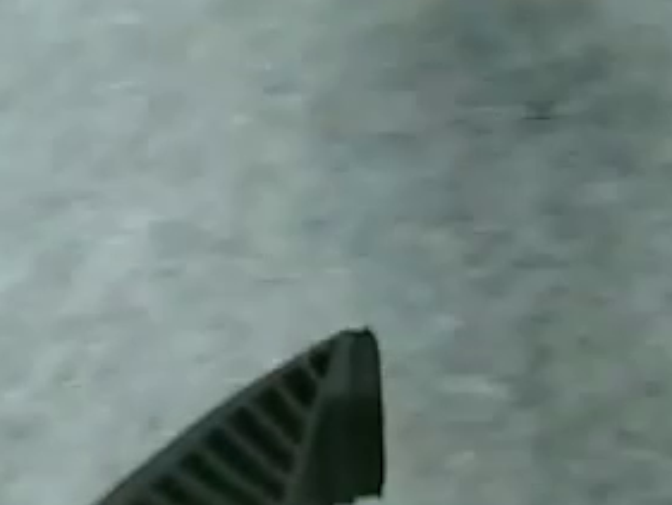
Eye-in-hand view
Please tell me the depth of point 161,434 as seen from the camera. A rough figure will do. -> 25cm
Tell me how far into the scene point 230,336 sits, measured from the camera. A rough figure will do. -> 25cm
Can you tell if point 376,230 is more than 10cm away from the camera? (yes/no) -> yes
